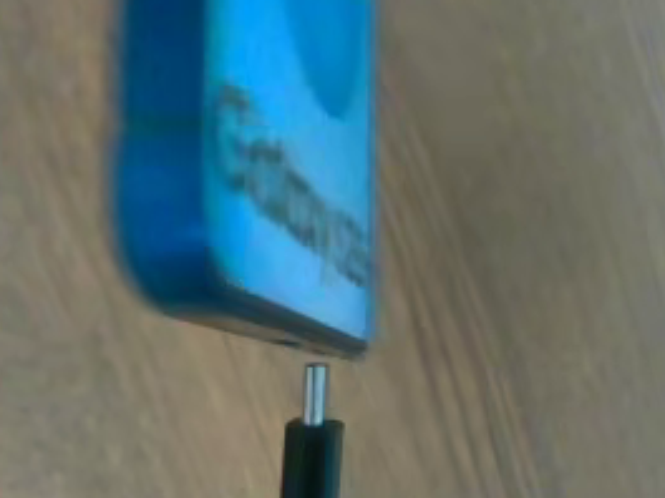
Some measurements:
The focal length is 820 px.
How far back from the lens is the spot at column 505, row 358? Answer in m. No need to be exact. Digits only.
0.33

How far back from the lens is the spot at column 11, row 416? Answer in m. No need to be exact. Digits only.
0.24

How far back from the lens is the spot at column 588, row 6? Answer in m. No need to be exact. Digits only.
0.37

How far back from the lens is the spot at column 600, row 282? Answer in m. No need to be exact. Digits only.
0.36

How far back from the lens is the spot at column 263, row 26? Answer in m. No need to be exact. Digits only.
0.07

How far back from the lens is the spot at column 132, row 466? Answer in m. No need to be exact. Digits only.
0.26

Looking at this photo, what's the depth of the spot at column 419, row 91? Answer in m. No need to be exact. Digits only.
0.32

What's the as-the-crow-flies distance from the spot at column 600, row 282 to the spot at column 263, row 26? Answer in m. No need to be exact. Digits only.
0.31

